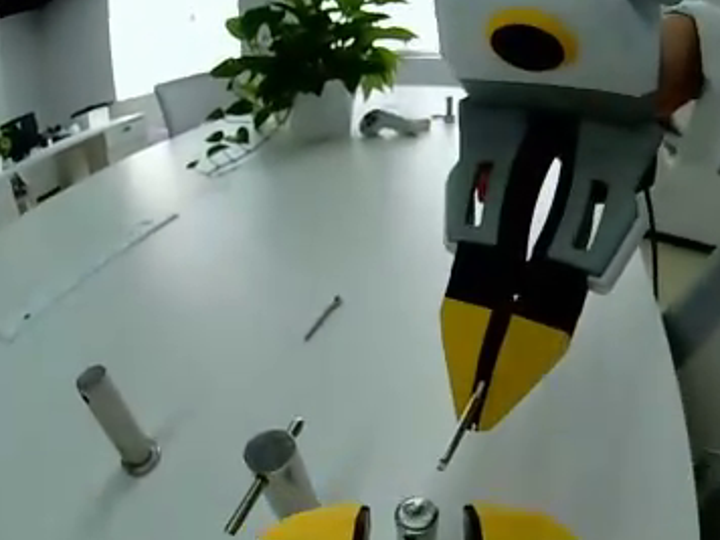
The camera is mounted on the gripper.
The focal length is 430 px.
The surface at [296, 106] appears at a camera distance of 81.5 cm.
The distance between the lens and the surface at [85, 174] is 287.0 cm.
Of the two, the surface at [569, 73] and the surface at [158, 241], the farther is the surface at [158, 241].
